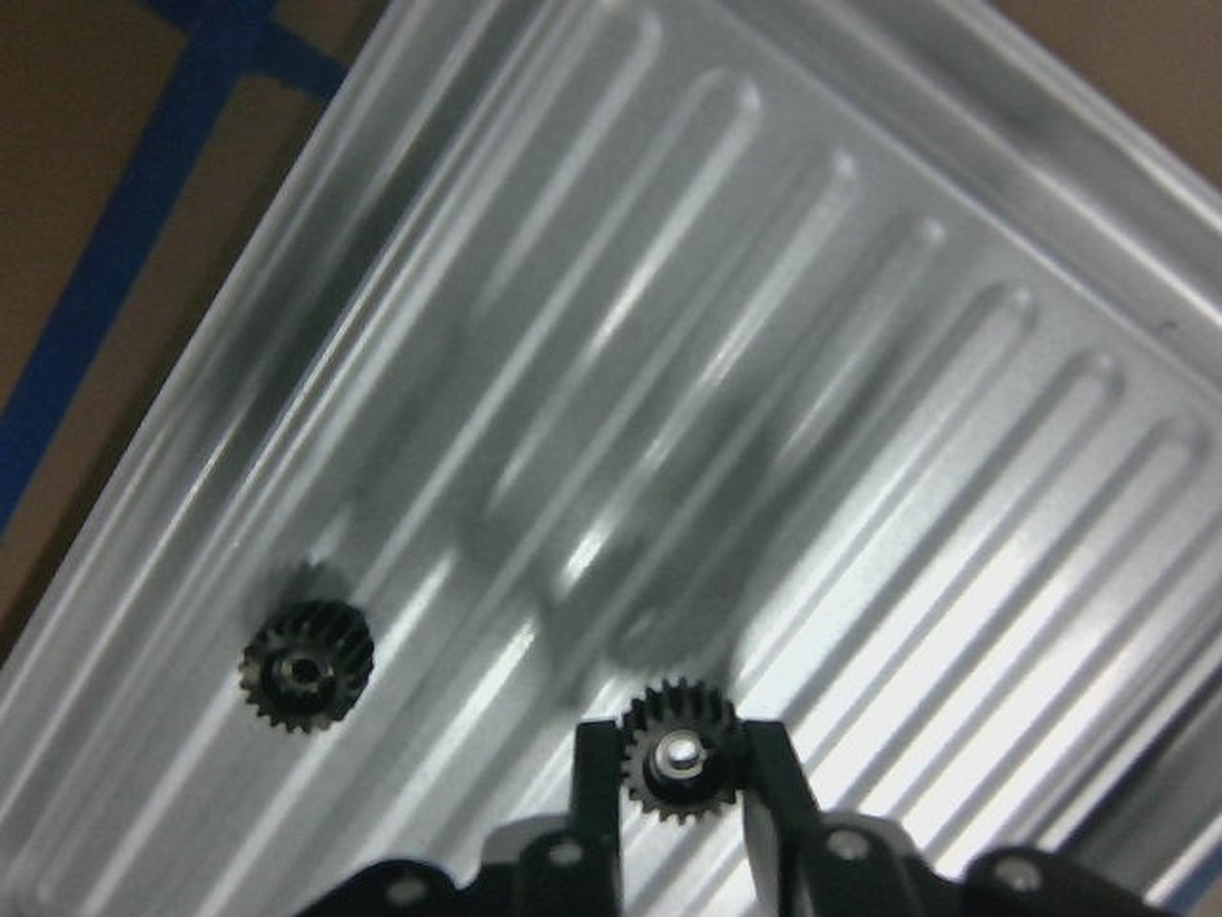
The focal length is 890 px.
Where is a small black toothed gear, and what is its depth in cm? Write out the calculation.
Location: (308, 663)
Edge pixels: (262, 628), (355, 698)
Size in pixels = sqrt((355 - 262)^2 + (698 - 628)^2) = 116 px
Actual size: about 2.1 cm
Distance = focal length * actual size / size in pixels = 890 * 2.1 / 116 = 16.1 cm
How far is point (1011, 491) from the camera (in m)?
0.16
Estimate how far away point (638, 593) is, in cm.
16.6
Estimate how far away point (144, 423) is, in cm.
16.0
